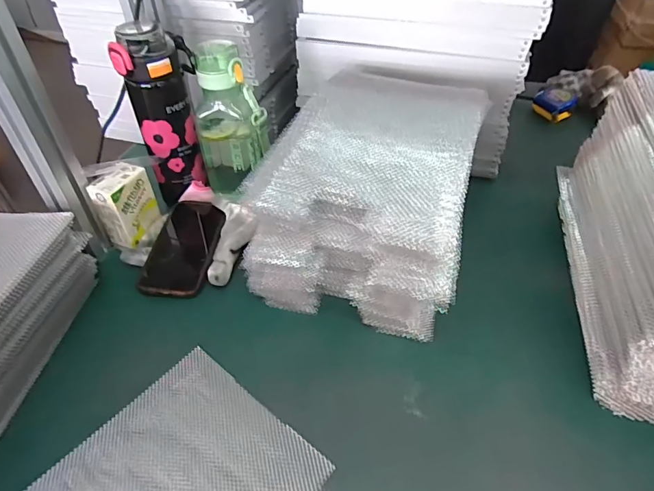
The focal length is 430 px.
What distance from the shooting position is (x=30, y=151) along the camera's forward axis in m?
0.470

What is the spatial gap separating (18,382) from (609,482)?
0.570 metres

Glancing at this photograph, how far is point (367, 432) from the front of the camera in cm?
41.9

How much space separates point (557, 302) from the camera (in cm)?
52.9

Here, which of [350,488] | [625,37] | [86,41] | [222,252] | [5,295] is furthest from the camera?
[625,37]

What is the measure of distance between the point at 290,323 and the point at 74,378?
0.243 m

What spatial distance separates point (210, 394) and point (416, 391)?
0.694 feet

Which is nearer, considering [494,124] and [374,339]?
[374,339]

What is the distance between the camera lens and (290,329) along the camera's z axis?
516mm

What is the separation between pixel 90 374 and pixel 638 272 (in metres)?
0.564

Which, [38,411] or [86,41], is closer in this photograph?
[38,411]

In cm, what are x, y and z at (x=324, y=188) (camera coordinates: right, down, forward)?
(-0.3, -5.7, 42.7)

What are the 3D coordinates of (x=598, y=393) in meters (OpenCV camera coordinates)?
(0.272, 0.148, 0.436)

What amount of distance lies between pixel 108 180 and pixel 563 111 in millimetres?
787

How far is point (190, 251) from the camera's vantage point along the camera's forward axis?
2.383 ft

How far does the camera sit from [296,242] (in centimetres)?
45.0

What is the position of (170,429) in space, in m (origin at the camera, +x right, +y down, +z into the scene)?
(-0.149, 0.175, 0.405)

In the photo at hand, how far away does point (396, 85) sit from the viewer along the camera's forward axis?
539mm

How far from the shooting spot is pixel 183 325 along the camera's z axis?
51.9 centimetres

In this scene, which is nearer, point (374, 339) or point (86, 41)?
point (374, 339)

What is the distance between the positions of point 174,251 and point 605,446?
628mm

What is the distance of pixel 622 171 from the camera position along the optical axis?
1.578 feet

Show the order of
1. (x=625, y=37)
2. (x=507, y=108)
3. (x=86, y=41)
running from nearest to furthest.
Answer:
(x=507, y=108)
(x=86, y=41)
(x=625, y=37)
